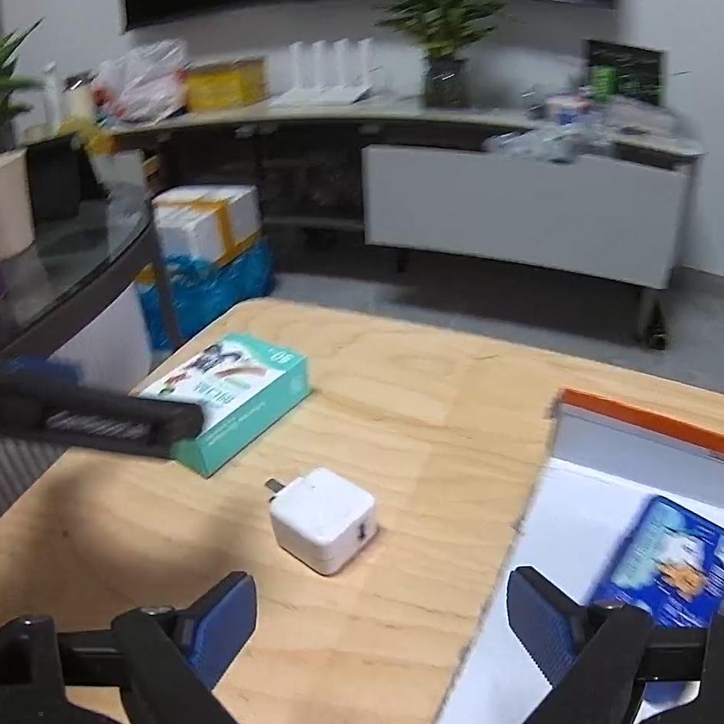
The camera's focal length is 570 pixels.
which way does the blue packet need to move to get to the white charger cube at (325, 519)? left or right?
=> left
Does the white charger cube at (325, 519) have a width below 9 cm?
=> yes
